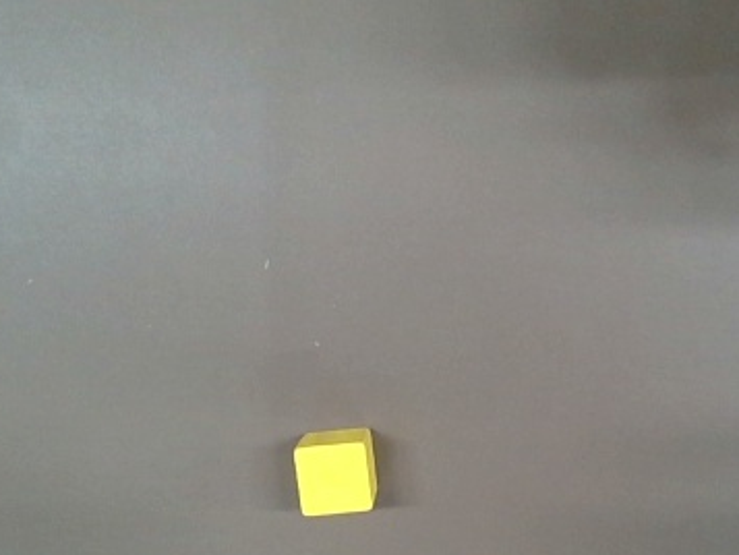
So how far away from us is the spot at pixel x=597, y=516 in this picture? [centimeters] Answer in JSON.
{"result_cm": 57.2}
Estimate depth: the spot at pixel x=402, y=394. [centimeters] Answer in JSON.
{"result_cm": 58.2}
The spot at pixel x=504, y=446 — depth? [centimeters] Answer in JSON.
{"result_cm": 57.6}
